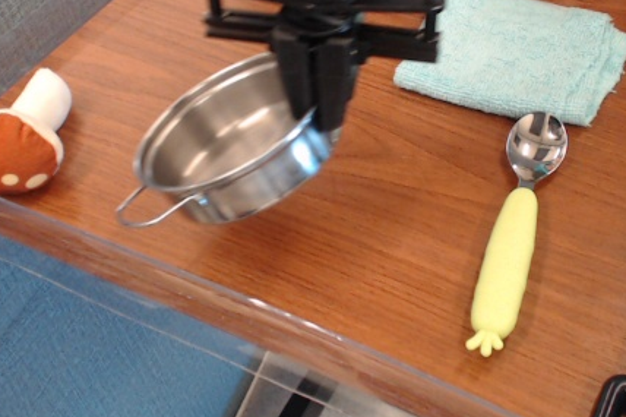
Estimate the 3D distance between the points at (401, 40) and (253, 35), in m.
0.064
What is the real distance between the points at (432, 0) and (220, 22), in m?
0.092
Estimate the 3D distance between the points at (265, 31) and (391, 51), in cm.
5.4
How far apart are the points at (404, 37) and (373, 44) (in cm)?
1.4
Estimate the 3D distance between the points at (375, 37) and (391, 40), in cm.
0.7
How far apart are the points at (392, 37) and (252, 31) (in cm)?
6.1
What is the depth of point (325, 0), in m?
0.355
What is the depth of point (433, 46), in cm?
36.8
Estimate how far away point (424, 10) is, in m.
0.356
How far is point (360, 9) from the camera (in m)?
0.356
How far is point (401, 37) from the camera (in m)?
0.369
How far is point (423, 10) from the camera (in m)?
0.356
